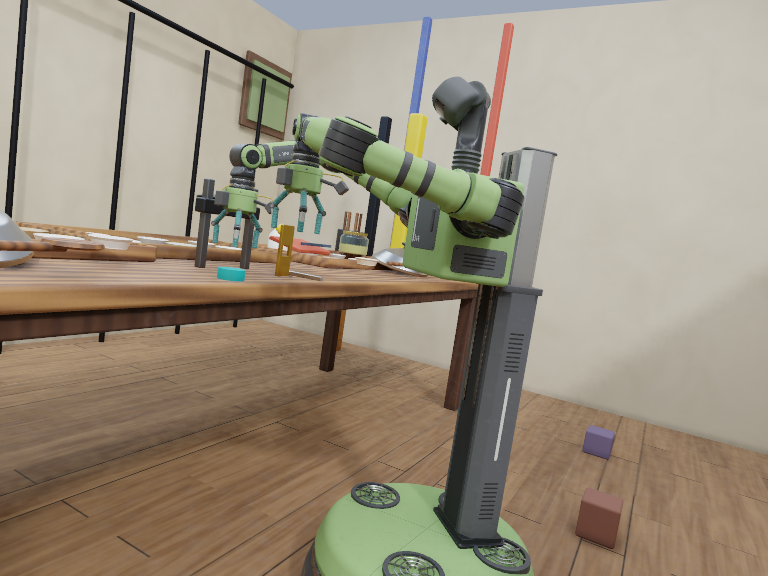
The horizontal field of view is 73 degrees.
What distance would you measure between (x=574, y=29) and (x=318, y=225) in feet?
10.569

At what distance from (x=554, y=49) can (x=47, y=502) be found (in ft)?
12.544

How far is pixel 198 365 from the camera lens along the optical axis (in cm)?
319.6

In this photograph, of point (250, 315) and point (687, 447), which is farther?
point (687, 447)

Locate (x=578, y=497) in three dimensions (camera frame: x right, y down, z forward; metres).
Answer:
(0.807, 0.869, 2.136)

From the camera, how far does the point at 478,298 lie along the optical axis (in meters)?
1.285

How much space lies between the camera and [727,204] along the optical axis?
3.149 metres

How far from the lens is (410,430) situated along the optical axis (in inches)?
103.07

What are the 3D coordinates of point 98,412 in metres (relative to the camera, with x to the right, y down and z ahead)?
(-1.265, 0.552, 2.283)

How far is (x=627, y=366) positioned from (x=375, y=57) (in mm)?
3113

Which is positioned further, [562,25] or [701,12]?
[562,25]

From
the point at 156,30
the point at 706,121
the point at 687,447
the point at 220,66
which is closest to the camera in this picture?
the point at 687,447

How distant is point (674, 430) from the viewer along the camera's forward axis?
129.67 inches

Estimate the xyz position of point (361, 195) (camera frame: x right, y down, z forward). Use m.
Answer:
(-0.192, -0.791, 4.405)

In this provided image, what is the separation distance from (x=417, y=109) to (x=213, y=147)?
1802mm

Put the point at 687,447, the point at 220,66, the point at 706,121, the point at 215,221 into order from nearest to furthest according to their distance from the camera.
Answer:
1. the point at 215,221
2. the point at 687,447
3. the point at 706,121
4. the point at 220,66

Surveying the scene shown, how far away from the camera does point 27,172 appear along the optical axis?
298.7 centimetres

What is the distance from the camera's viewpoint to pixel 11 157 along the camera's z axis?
2761 mm

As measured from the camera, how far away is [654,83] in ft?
10.923

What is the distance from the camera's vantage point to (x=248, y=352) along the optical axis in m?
3.681

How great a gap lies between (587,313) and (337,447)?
2.111 meters

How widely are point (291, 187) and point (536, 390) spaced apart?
10.018ft

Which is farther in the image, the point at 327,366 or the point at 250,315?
the point at 327,366
